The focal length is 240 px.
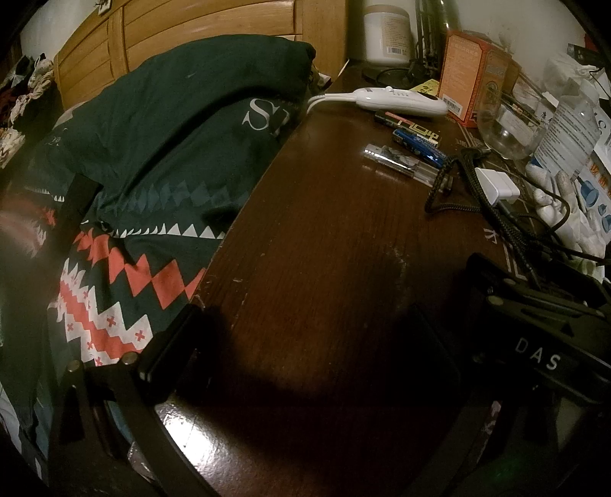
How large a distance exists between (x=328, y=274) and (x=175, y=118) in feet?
0.869

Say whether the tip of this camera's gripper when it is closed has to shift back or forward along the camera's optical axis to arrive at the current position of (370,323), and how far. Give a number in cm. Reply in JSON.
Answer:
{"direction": "back", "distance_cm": 2.5}

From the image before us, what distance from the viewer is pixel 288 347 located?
3.92 inches

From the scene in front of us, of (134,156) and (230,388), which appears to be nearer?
(230,388)

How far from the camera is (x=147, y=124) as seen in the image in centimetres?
23.5

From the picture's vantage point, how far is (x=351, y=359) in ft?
0.312

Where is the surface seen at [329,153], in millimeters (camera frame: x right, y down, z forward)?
(23, -76, 187)

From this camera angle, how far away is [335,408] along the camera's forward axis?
0.266 ft

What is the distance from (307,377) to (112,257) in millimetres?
220

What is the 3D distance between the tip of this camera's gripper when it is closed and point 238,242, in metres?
0.052

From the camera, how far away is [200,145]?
0.234 meters

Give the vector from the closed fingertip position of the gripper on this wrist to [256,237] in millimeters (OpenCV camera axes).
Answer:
(-27, -38, 7)

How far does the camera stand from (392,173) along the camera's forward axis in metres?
0.174

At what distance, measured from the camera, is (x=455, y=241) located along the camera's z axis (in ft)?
0.444

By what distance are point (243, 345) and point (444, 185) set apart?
184 millimetres

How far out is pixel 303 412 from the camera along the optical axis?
0.081 metres

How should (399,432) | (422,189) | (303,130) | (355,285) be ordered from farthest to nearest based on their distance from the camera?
1. (303,130)
2. (422,189)
3. (355,285)
4. (399,432)

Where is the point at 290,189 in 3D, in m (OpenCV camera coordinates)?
(-0.009, -0.038, 0.161)

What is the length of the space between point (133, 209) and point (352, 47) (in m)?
0.629

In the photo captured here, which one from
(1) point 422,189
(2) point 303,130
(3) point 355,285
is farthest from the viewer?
(2) point 303,130

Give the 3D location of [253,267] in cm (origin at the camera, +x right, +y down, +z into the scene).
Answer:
(-2.6, 1.3, 12.5)

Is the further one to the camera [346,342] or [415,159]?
[415,159]

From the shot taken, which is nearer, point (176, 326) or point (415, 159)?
point (176, 326)

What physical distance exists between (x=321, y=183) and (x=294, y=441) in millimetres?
156

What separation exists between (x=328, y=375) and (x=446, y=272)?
0.090 meters

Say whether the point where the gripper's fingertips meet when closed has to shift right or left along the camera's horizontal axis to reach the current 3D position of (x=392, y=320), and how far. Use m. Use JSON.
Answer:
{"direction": "right", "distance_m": 0.045}

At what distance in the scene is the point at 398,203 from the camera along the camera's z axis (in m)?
0.154
